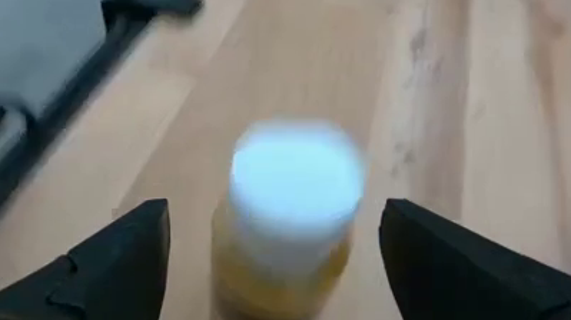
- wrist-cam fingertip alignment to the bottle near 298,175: Right by 0.4 cm, up by 1.5 cm
